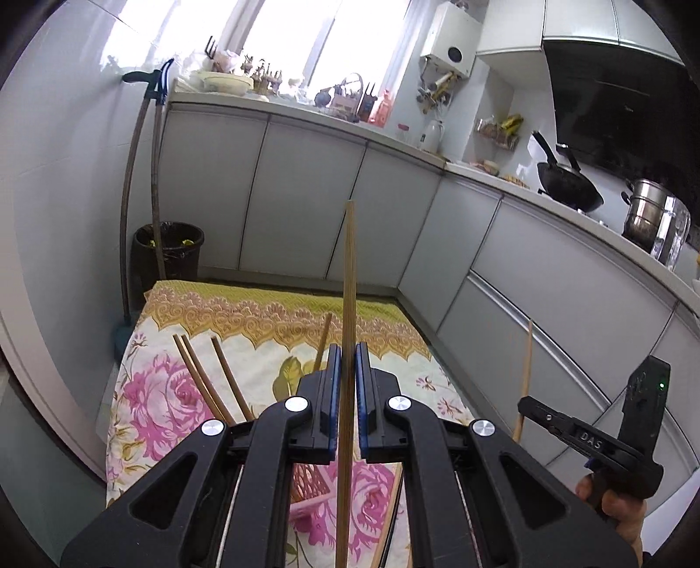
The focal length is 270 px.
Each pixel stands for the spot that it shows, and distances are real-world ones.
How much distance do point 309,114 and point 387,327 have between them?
2.566ft

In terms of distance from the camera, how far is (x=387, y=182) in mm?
1080

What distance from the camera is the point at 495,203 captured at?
2.812ft

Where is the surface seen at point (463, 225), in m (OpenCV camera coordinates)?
(0.460, -0.245, 1.011)

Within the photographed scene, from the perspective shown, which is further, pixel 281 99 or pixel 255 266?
pixel 281 99

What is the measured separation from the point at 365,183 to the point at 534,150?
1069 mm

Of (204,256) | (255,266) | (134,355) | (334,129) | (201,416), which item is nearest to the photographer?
(201,416)

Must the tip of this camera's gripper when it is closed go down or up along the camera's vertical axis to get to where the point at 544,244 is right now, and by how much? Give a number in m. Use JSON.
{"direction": "up", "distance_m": 0.164}

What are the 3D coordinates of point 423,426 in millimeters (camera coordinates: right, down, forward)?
(21, 40, 67)

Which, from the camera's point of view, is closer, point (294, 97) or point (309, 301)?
point (309, 301)

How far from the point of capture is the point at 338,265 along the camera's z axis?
4.024 ft

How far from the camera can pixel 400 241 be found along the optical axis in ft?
4.131

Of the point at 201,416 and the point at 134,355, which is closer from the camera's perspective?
the point at 201,416

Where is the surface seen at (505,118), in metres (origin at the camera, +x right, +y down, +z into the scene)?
(0.999, -1.079, 1.268)

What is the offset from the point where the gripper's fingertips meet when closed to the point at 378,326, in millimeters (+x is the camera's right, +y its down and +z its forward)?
(64, 57, 475)

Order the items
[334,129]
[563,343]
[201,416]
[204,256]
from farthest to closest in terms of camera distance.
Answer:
[204,256], [334,129], [563,343], [201,416]

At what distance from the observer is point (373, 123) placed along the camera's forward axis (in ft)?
4.701

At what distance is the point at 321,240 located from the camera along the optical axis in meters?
1.130

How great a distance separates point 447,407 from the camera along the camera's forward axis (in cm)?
44.4

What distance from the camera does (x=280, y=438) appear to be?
63 mm

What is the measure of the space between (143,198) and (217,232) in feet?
1.121

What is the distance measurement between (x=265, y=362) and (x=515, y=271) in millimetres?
794

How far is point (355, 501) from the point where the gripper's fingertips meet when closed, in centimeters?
26.3

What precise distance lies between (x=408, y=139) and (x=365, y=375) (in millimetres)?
1704

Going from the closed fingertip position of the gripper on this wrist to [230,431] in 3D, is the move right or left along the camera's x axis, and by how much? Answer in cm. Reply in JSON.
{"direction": "left", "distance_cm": 3.7}

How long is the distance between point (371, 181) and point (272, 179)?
401mm

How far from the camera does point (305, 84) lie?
125.5cm
